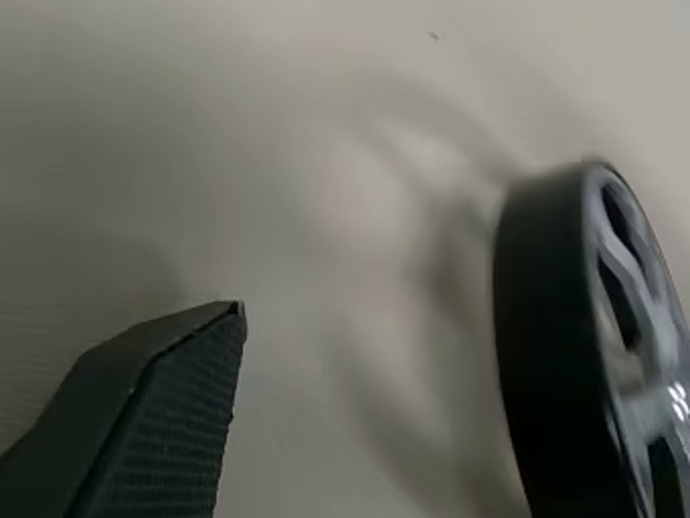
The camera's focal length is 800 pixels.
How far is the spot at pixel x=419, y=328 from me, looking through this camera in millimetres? 134 millimeters
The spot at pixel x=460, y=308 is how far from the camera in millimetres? 142 millimeters
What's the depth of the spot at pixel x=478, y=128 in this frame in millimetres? 163 millimeters
